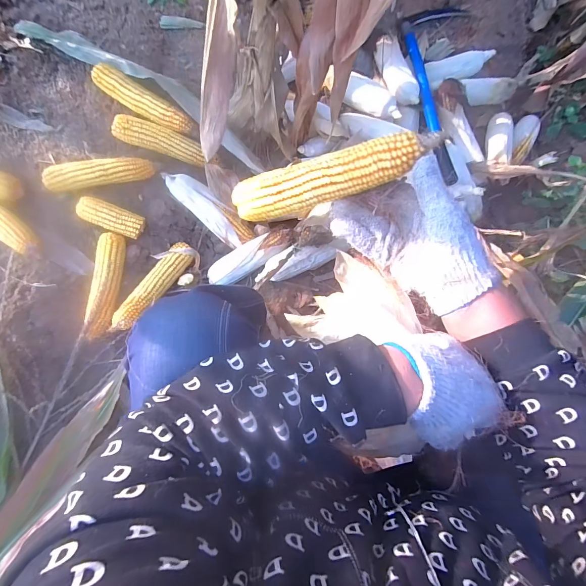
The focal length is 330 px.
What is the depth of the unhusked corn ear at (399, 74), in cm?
80.5
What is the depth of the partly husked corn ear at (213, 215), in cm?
75.3
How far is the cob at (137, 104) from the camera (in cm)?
71.4
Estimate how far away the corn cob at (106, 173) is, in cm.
70.2
